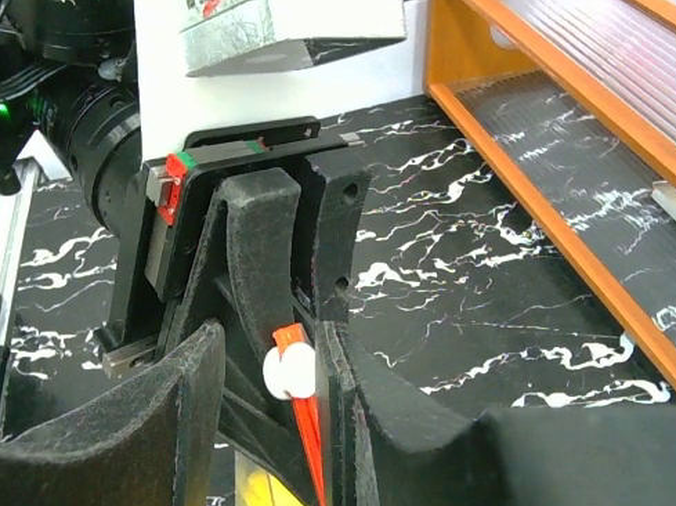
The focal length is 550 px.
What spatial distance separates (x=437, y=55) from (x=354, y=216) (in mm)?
536

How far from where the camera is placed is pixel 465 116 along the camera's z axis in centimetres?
63.8

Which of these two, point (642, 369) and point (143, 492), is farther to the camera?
point (642, 369)

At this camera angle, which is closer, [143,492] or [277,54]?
[143,492]

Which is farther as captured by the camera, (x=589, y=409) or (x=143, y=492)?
(x=143, y=492)

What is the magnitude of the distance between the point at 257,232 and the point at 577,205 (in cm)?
49.5

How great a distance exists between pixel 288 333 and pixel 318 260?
0.080 ft

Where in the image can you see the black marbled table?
[465,306]

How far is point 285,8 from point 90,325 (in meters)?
0.47

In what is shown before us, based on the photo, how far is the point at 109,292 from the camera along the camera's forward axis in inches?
20.71

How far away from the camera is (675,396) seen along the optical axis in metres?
0.43

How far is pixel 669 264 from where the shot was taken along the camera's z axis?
1.670ft

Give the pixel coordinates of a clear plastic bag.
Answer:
(250, 492)

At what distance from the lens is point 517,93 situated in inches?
27.17

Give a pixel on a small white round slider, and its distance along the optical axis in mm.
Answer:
(289, 372), 157 mm

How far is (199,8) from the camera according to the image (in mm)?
117

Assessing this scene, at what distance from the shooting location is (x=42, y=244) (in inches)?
22.67

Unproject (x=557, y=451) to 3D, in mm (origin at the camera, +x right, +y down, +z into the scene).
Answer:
(13, 12, 33)

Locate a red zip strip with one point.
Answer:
(310, 451)

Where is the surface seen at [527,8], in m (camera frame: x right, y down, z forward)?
(0.175, -0.227, 0.523)

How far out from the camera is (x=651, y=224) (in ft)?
1.78

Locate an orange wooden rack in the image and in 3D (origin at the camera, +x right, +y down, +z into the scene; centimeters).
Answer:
[578, 94], at (18.3, -12.0, 42.9)
